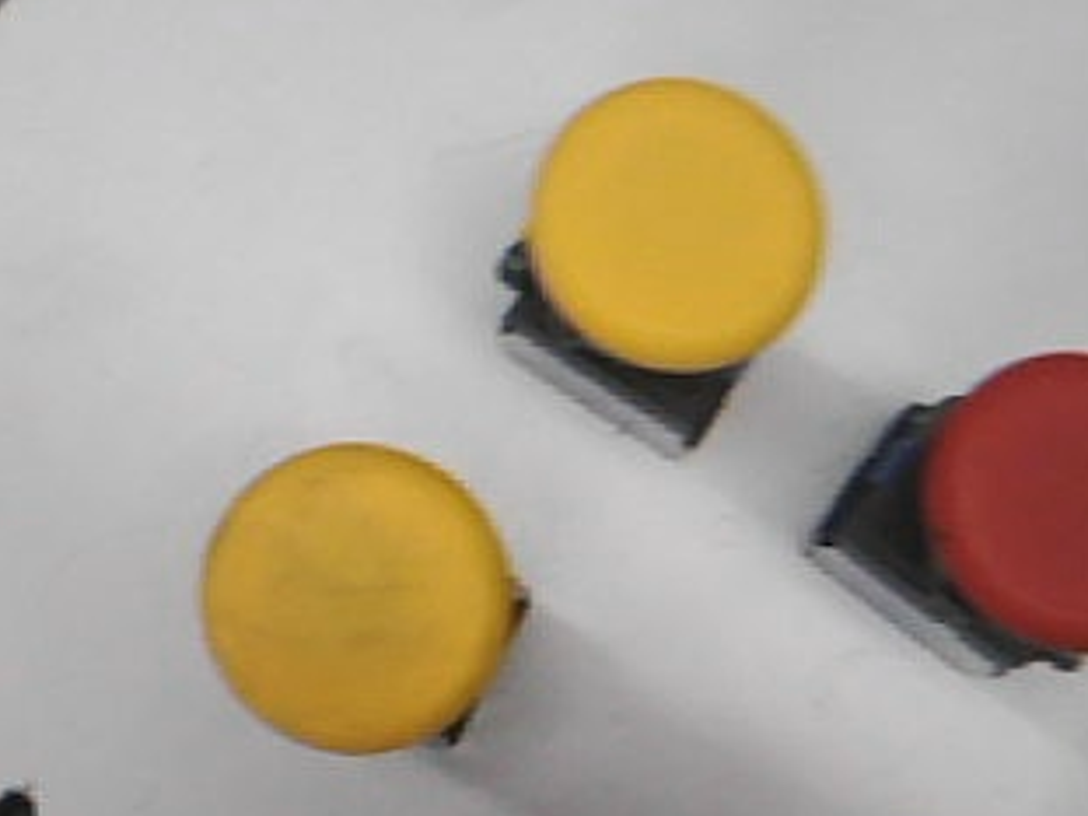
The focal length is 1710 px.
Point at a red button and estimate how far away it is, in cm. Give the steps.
Pixel: (1072, 485)
Endpoints: (1072, 355), (1072, 649)
Size in the image = 649 − 355 = 294 px
Actual size ≈ 3.7 cm
Distance = focal length × actual size / size in the image = 1710 × 3.7 / 294 = 21.5 cm
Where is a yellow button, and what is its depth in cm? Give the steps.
Pixel: (673, 239)
Endpoints: (548, 161), (811, 293)
Size in the image = √((811 − 548)² + (293 − 161)²) = 294 px
Actual size ≈ 3.7 cm
Distance = focal length × actual size / size in the image = 1710 × 3.7 / 294 = 21.5 cm
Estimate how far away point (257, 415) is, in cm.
28.3
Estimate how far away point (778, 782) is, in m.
0.282
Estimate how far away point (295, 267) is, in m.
0.286
